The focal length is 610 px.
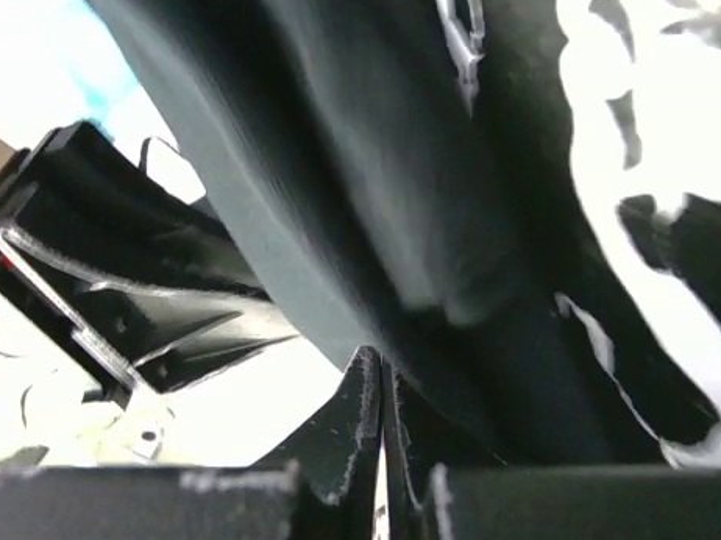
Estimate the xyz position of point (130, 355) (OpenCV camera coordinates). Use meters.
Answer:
(-0.092, 0.034, 0.249)

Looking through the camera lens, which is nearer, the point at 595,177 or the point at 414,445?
the point at 595,177

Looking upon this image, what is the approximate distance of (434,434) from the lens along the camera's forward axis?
89 millimetres

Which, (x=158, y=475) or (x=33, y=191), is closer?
(x=158, y=475)

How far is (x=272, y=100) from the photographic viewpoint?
5.39 inches

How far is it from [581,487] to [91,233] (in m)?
0.23

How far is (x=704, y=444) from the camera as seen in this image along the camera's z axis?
74 mm

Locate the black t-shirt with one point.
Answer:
[336, 163]

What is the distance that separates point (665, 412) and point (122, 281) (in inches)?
7.61

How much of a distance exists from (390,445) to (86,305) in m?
0.18

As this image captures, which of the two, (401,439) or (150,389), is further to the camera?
(150,389)

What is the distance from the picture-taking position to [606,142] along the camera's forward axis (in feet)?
0.20

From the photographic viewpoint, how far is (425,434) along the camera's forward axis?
90mm

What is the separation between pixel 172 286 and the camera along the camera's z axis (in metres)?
0.23

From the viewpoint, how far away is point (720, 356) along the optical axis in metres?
0.06

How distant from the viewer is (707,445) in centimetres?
7.4

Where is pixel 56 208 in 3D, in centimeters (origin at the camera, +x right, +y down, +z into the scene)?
(-10.7, -2.2, 22.0)

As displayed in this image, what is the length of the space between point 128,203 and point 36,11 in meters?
0.30
